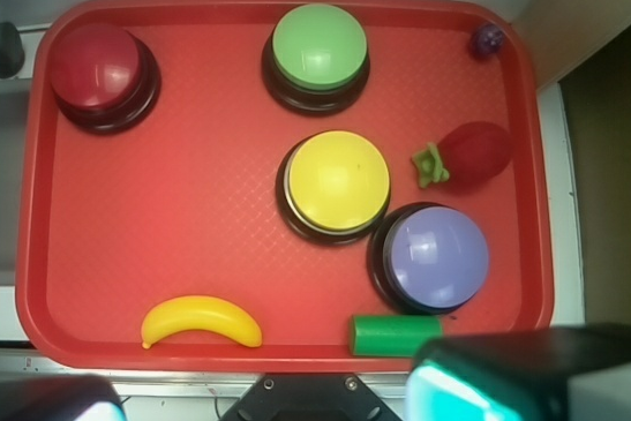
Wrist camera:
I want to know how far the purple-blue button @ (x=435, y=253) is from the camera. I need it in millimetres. 260 millimetres
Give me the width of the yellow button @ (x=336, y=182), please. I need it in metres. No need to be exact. 0.07 metres
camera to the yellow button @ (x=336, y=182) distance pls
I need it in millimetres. 258 millimetres
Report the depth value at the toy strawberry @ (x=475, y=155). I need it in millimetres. 266 millimetres
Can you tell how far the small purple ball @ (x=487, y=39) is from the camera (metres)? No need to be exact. 0.29 metres
